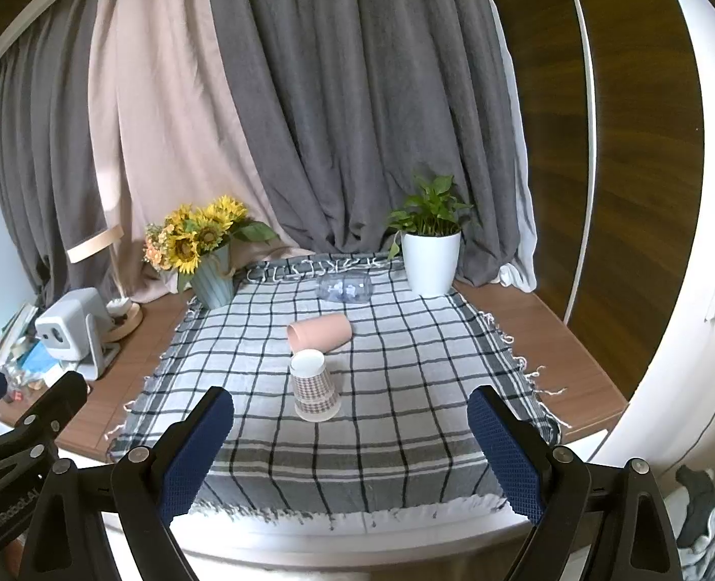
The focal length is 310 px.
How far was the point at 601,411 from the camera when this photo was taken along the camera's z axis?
0.361m

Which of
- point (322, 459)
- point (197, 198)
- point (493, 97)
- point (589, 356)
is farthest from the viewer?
point (197, 198)

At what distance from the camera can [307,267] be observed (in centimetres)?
85.5

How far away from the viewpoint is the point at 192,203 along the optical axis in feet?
2.462

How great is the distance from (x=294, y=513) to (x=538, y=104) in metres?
0.936

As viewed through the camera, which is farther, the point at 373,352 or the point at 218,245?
the point at 218,245

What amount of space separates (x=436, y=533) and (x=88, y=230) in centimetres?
125.3

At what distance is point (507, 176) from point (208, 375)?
75.1 cm

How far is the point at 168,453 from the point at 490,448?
9.9cm

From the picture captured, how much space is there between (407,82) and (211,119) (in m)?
0.487

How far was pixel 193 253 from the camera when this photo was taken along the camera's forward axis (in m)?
0.603

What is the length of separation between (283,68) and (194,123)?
0.875ft

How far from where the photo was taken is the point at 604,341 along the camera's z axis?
43.7cm

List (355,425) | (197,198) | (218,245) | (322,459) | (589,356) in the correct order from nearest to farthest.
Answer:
(322,459), (355,425), (589,356), (218,245), (197,198)

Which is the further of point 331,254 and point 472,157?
point 331,254

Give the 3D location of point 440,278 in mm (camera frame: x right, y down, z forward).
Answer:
(189, -27, 692)

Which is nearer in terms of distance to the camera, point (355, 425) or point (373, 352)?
point (355, 425)

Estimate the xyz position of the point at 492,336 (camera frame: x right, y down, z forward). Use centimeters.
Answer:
(26.0, 8.7, 55.7)

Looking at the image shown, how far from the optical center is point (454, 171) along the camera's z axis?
0.675 metres

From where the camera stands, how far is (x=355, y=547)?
1.557ft

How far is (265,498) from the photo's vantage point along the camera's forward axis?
37.9cm

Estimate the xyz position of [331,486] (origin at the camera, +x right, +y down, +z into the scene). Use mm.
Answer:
(-33, 259, 355)

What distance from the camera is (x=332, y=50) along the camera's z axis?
0.598 m
